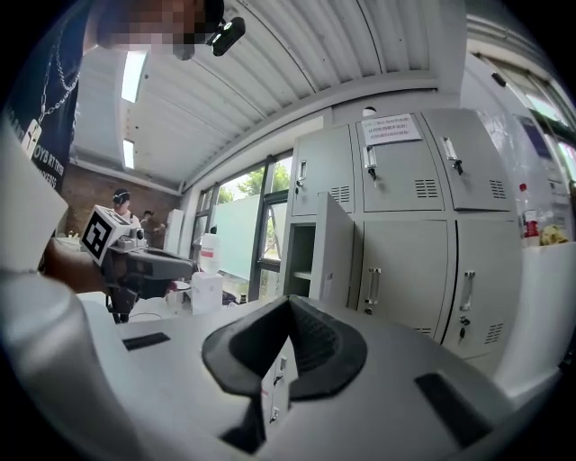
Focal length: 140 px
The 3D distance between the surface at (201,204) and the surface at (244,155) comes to 92.6 inches.
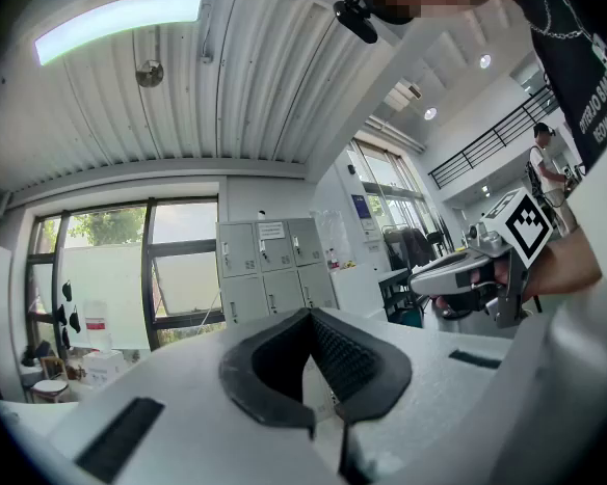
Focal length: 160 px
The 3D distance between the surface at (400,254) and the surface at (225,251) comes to 98.4 inches.
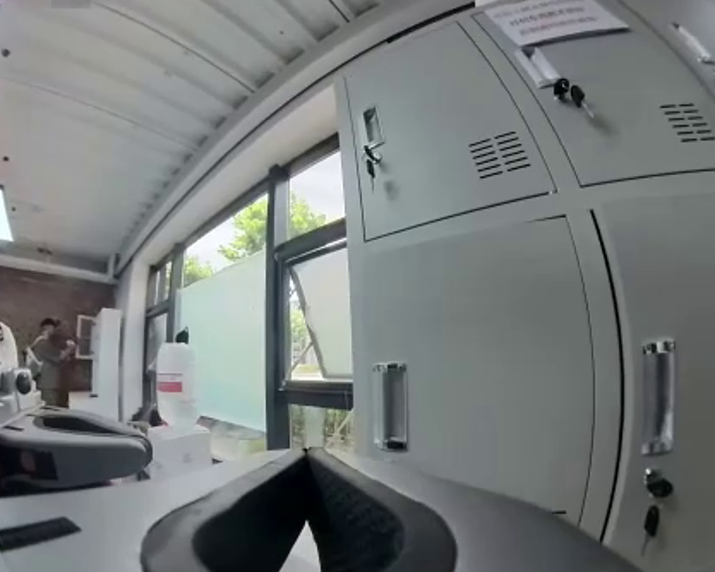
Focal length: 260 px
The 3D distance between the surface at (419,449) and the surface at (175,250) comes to 127.5 inches.
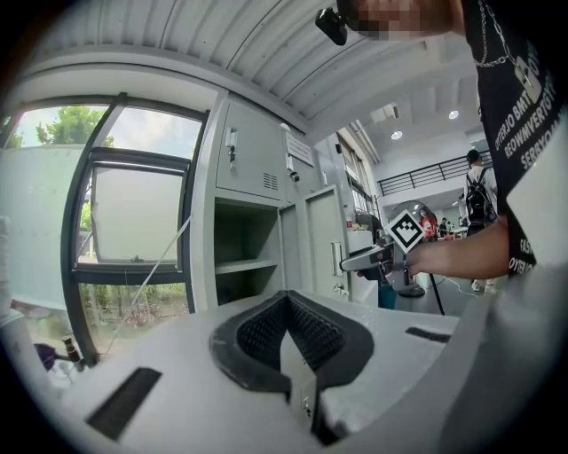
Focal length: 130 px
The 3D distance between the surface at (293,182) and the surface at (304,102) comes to 61.9 inches.
